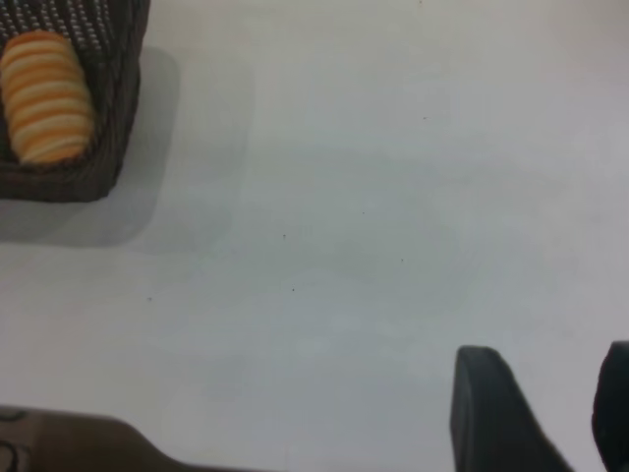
Estimate the distance from the camera to the spot at pixel column 186, row 169. Measure in cm. No need to be exact.
49
Give me the range from the camera to the spot at pixel column 324, row 399. Measure in cm. No need to be exact.
41
What distance separates the spot at pixel column 267, row 313 from the camera (cm)? No need to be exact.
44
What is the Euclidean distance between the spot at pixel column 57, row 304 and the spot at pixel column 379, row 196 (cm)? No need to be exact.
26
